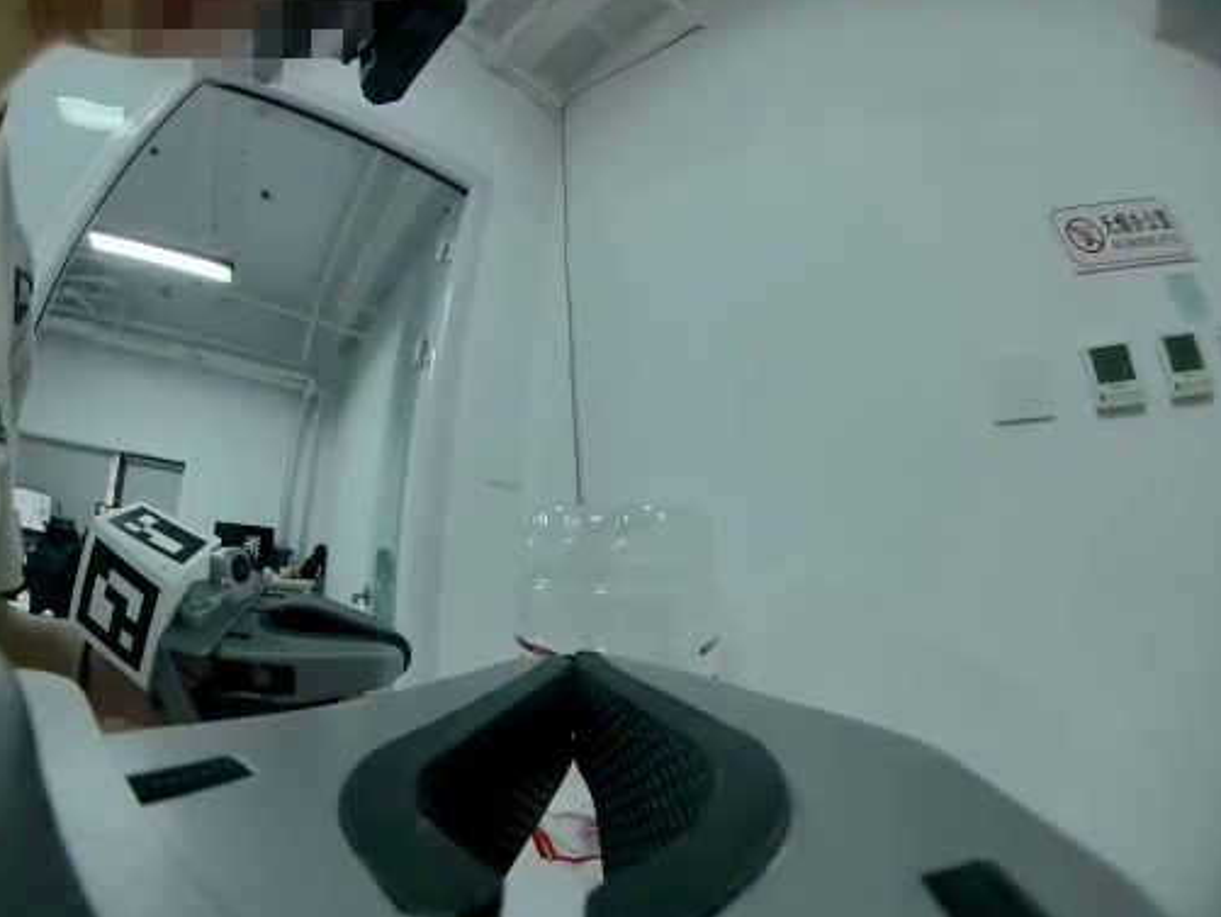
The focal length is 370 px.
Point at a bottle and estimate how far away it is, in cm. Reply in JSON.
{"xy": [616, 580], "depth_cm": 34.5}
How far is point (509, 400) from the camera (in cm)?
98.6
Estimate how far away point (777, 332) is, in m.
0.568
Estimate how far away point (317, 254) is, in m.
2.467
